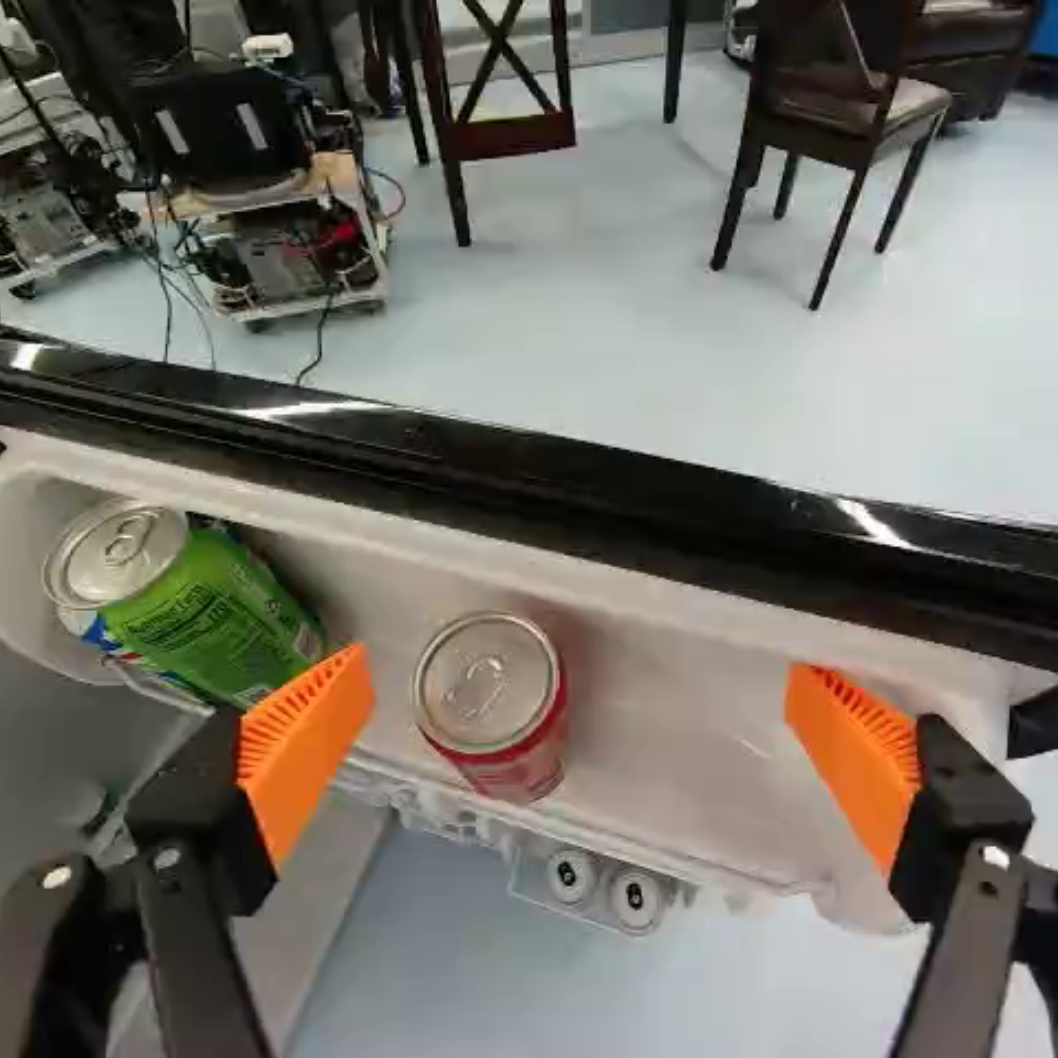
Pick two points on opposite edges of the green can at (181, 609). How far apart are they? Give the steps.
Actual size ~ 6.1 cm
Edges: (150, 660), (229, 536)
Size in pixels = sqrt((229 - 150)**2 + (660 - 536)**2) = 147 px
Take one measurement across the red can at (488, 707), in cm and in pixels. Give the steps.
Actual size ~ 5.8 cm
Edges: (415, 707), (565, 707)
Size in pixels = 565 - 415 = 150 px
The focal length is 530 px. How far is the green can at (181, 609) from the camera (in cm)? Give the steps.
Distance from the camera = focal length * actual size / size in pixels = 530 * 6.1 / 147 = 22.0 cm
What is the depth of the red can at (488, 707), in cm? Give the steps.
Distance from the camera = focal length * actual size / size in pixels = 530 * 5.8 / 150 = 20.5 cm
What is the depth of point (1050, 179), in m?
2.02
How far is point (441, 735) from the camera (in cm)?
19.6
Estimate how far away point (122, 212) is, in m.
1.69
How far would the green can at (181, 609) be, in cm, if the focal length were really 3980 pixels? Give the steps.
Distance from the camera = focal length * actual size / size in pixels = 3980 * 6.1 / 147 = 165.2 cm
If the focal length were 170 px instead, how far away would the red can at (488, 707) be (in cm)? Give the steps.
Distance from the camera = focal length * actual size / size in pixels = 170 * 5.8 / 150 = 6.6 cm
